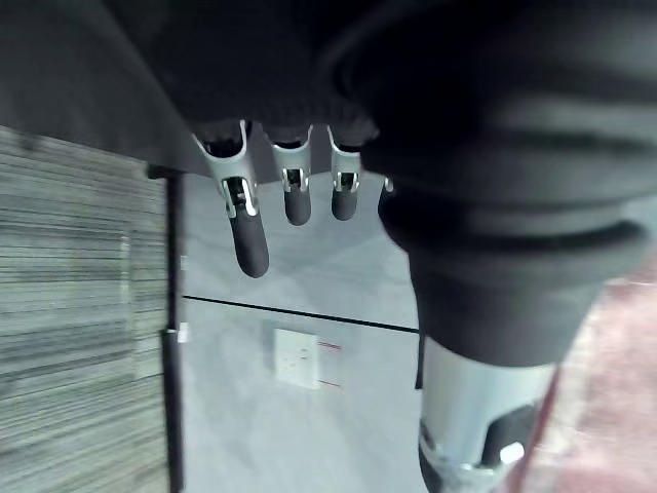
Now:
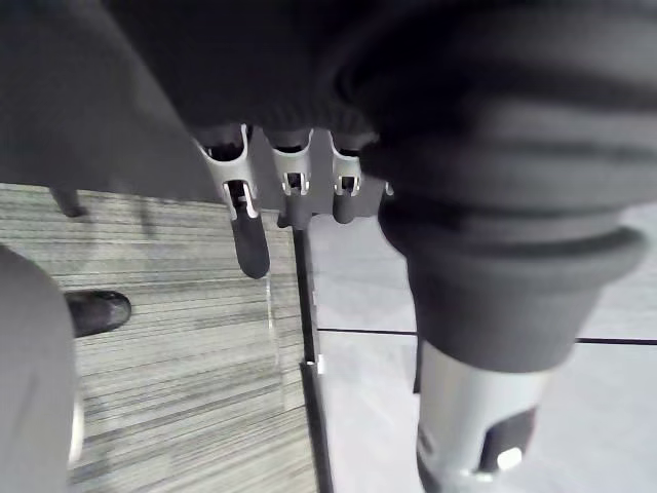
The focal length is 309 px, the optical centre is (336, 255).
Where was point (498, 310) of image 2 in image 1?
on the gripper
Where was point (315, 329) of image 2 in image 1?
[180, 295]
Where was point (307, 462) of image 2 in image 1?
[157, 431]
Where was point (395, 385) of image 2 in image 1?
[253, 356]
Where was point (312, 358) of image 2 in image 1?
[173, 326]
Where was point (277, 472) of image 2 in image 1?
[118, 442]
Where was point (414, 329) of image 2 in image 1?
[276, 303]
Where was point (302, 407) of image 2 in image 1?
[157, 376]
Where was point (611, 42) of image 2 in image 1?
on the gripper
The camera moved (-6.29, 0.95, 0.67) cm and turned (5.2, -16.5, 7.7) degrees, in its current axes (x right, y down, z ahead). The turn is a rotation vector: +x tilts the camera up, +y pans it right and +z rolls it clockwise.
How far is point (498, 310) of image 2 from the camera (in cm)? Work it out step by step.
Same point in image 1: it moves with the camera, so can't triangulate
Depth by eye: about 5.7 cm
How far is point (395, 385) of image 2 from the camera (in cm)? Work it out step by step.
Same point in image 1: (253, 356)
Lens distortion: small
Without the rotation = (253, 356) rotated by (-5.2, 16.5, -7.7) degrees = (359, 389)
Shift in x = 359 - 395 = -36 px
Pixels from centre = 359 - 336 = 23 px
Depth = (focal length * move right - pixels from centre * move ahead) / shift = (309 * (-6.29) - 23 * 0.67) / (-36) = (-1943.61 - 15.41) / (-36) = -1959.02 / (-36) = 54.4 cm
